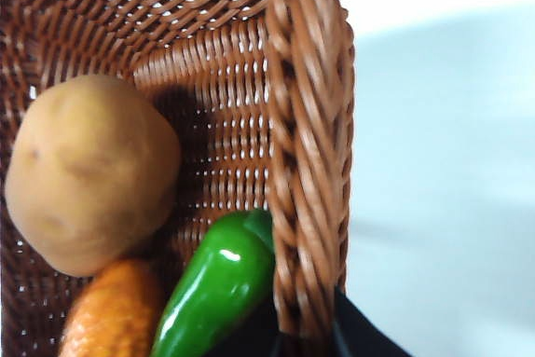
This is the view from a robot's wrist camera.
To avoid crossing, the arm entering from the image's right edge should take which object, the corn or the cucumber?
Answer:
the cucumber
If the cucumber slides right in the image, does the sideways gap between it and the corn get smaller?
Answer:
no
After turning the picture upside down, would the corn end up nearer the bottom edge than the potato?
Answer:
no
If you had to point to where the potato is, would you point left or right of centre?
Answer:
left
